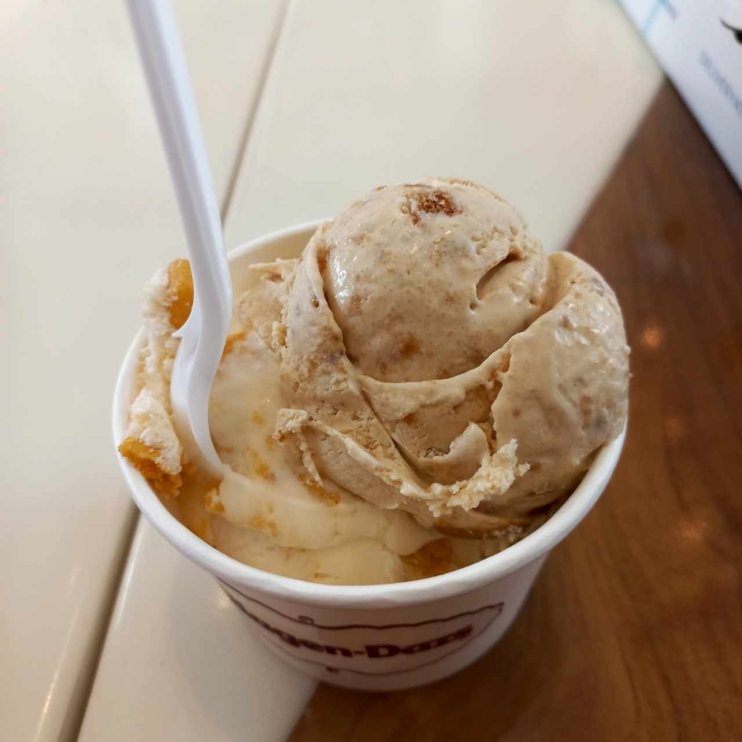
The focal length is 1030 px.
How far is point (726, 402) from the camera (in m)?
0.241
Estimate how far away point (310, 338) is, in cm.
18.6
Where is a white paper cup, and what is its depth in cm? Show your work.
Location: (381, 611)
Edge pixels: (113, 418), (492, 644)
Size in pixels = √((492 − 113)² + (644 − 418)²) = 441 px
Physical size ≈ 7.8 cm
Distance from the camera = focal length × physical size / size in pixels = 1030 × 7.8 / 441 = 18.2 cm
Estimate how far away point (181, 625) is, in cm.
20.9
